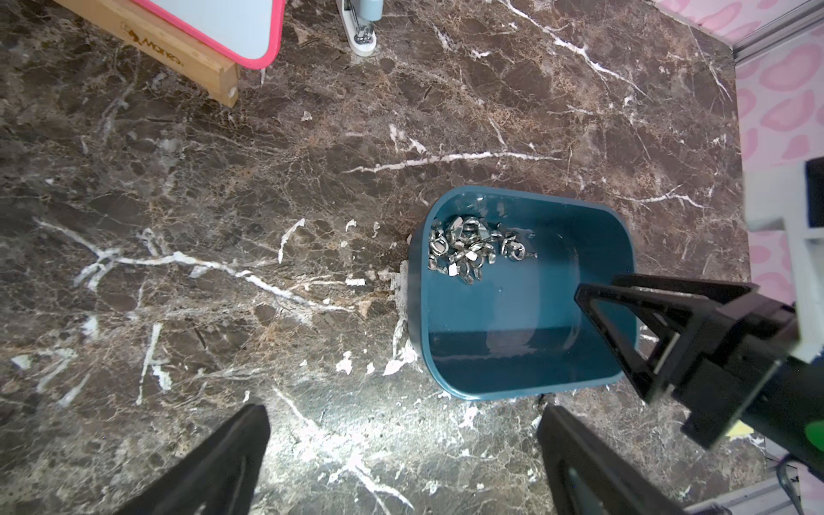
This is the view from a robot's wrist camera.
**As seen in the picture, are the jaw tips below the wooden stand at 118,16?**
Yes.

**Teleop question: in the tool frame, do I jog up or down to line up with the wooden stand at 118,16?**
You'd move up.

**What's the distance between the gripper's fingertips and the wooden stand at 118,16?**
10.6 inches from the fingertips.

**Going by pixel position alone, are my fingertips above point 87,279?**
No.

